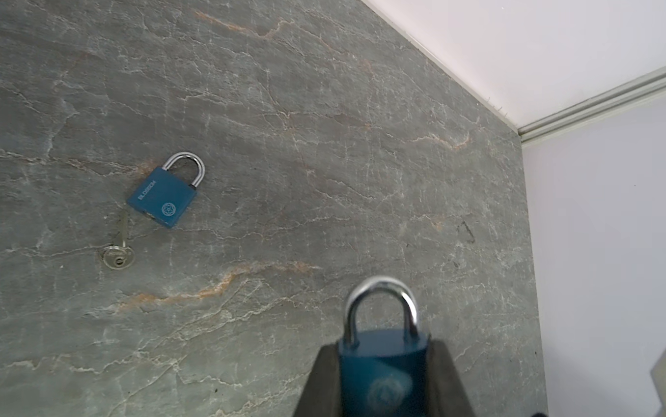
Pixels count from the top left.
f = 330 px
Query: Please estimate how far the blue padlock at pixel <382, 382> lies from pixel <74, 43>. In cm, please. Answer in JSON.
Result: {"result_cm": 35.0}
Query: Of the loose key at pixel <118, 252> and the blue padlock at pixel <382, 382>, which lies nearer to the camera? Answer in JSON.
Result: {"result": "blue padlock"}
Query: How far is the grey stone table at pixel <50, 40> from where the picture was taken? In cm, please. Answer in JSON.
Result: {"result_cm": 28.6}
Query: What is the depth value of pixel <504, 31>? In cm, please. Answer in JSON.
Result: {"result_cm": 55.2}
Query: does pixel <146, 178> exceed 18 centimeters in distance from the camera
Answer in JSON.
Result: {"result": true}
